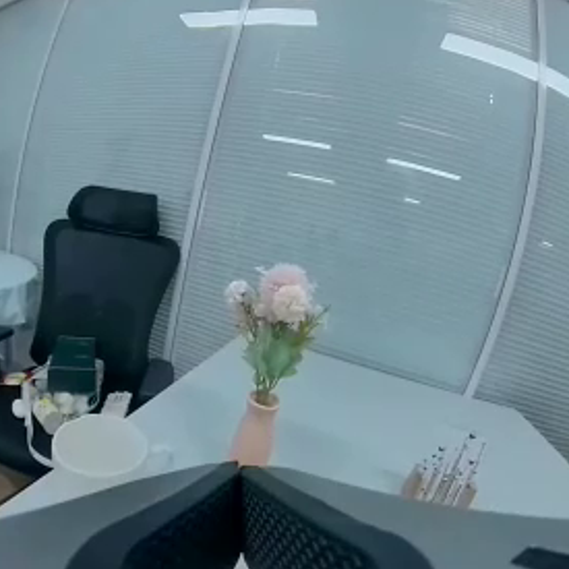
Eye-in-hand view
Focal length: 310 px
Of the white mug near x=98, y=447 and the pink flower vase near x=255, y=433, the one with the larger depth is the pink flower vase.
